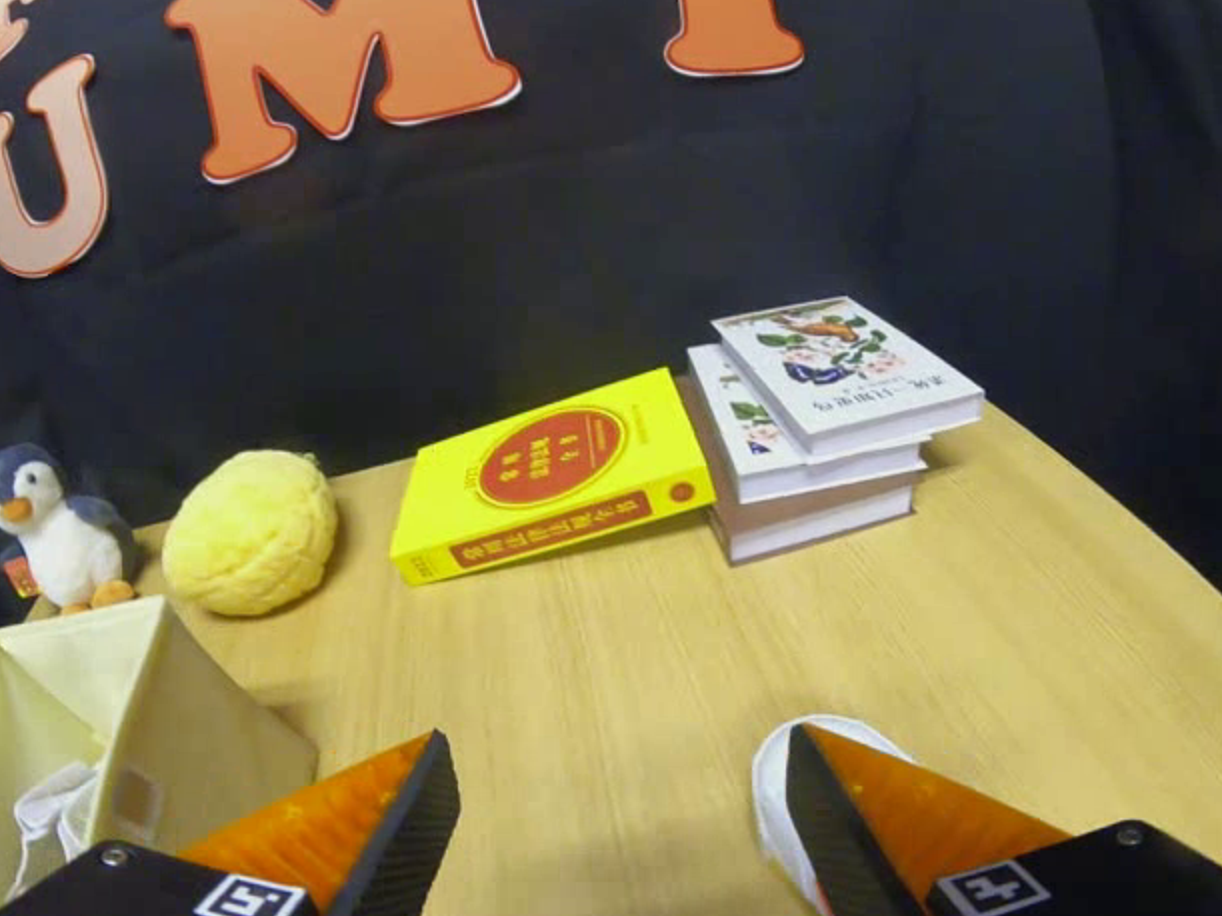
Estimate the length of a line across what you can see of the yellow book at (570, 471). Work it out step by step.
True size ~ 25.2 cm
Edge pixels: (396, 526), (696, 433)
Apparent size = sqrt((696 - 396)**2 + (526 - 433)**2) = 314 px
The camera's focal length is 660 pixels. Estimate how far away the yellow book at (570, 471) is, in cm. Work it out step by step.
Depth = focal length * true size / apparent size = 660 * 25.2 / 314 = 53.0 cm
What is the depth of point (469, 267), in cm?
65.8
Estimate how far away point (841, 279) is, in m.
0.703
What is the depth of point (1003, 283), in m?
0.692
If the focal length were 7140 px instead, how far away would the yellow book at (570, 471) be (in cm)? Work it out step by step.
Depth = focal length * true size / apparent size = 7140 * 25.2 / 314 = 573.0 cm
